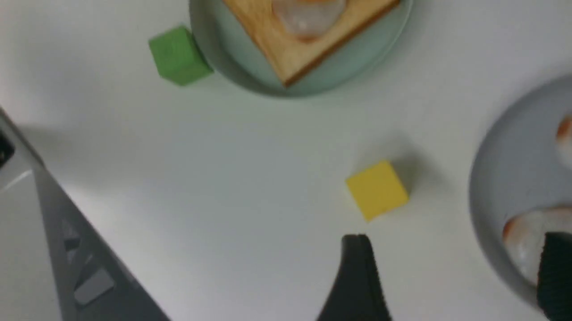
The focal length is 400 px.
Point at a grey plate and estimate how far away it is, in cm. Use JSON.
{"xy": [521, 179], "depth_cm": 29.3}
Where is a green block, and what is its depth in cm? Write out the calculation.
Position in the image: (183, 67)
Endpoints: (166, 32), (191, 82)
Apparent size = sqrt((191 - 166)**2 + (82 - 32)**2) = 56 px
True size ~ 4.5 cm
Distance from the camera = focal length * true size / apparent size = 400 * 4.5 / 56 = 32.1 cm
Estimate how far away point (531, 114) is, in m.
0.29
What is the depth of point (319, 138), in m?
0.34
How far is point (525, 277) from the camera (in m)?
0.29
